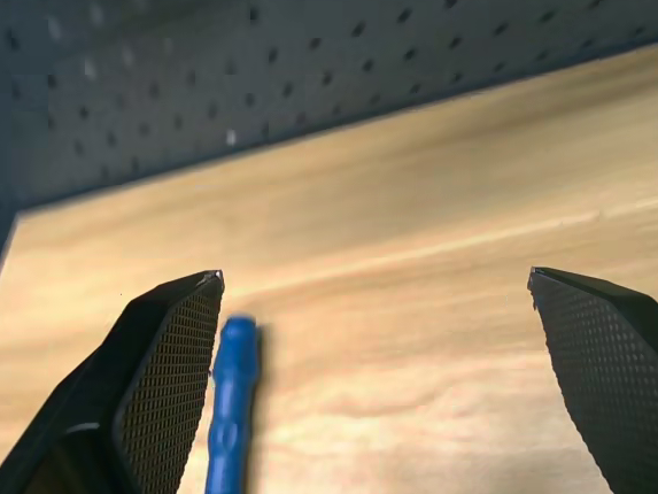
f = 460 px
(1) Please tell me whether the small blue-handled screwdriver at x=230, y=416 or the surface at x=600, y=103 is farther from the camera.
Solution: the surface at x=600, y=103
(2) Which of the two, the surface at x=356, y=209 or the surface at x=474, y=429, is further from the camera?
Solution: the surface at x=356, y=209
(3) If I'm looking through this camera, how far away is the surface at x=634, y=152?
Solution: 22.4 centimeters
(4) What depth does the camera see the surface at x=508, y=449 at?
Solution: 17.5 centimeters
(5) I want to know how far the surface at x=320, y=279 is from the camera.
Solution: 23.9 centimeters
(6) What's the depth to the surface at x=386, y=307?
Solution: 21.9 centimeters
